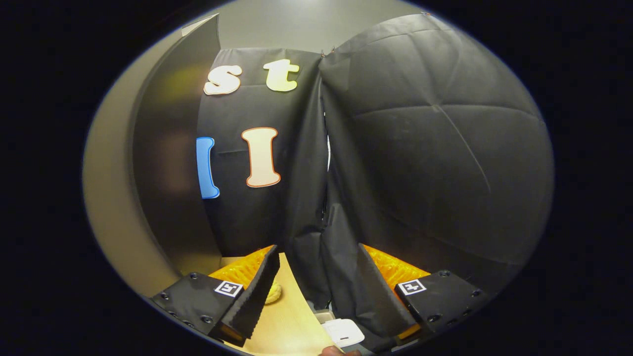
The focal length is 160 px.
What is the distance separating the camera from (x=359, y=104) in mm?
491

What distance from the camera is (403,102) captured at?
0.339 m

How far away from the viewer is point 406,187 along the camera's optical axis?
1.269 feet

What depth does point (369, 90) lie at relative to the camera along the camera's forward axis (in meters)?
0.438

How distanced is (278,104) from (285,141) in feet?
0.701

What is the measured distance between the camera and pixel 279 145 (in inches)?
27.68

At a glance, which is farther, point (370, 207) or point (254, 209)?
point (254, 209)

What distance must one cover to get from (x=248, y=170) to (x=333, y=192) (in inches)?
15.88

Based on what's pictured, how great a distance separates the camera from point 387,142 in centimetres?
42.0

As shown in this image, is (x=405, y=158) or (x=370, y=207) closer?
(x=405, y=158)

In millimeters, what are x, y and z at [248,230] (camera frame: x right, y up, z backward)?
(-342, -272, -706)

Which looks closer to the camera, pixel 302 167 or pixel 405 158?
pixel 405 158

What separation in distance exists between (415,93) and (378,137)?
197 millimetres

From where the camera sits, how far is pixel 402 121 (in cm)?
35.8

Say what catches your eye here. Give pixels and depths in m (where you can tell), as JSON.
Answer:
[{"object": "cabinet", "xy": [168, 163]}, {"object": "black cloth wall", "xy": [426, 163], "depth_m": 0.322}]

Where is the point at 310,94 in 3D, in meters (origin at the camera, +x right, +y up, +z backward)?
(-0.038, 0.523, -0.725)

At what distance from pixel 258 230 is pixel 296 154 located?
473mm

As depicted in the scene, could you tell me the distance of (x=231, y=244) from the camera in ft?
2.193
